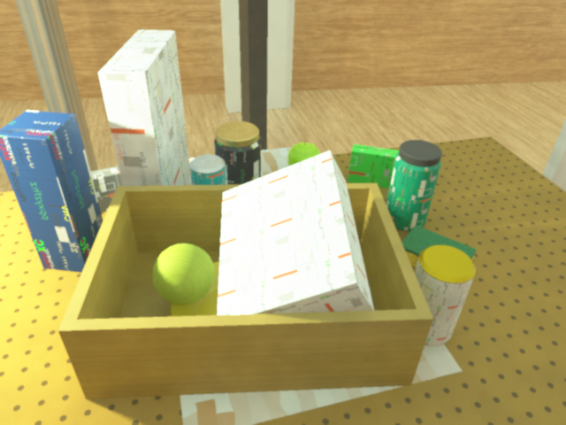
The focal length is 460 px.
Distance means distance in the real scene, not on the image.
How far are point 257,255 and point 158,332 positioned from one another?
0.447 ft

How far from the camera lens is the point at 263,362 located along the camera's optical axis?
50.4 centimetres

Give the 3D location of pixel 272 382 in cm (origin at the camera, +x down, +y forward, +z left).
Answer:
(19.5, 52.7, 1.2)

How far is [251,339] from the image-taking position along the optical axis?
479 mm

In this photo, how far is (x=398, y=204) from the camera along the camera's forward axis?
76.0cm

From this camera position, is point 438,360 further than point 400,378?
Yes

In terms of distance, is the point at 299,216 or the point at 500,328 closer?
the point at 299,216

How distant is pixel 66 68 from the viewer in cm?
188.7

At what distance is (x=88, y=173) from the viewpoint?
2.173ft

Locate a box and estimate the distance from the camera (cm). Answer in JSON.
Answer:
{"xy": [292, 244], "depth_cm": 51.4}

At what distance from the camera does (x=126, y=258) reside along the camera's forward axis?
2.128 feet

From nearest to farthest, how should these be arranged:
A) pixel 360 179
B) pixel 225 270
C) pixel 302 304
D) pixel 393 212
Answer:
pixel 302 304 → pixel 225 270 → pixel 393 212 → pixel 360 179

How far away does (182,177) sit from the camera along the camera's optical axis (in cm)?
84.3

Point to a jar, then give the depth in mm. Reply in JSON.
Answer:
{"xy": [239, 151], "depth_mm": 788}

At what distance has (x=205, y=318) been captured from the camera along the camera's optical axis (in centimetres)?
47.0

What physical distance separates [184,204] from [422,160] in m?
0.366

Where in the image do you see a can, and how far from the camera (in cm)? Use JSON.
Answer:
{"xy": [444, 288], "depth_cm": 53.1}

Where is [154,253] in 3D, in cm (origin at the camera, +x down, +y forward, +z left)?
(6.5, 72.0, 20.2)

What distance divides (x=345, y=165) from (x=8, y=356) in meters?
0.675

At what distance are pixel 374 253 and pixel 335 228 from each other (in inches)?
6.85
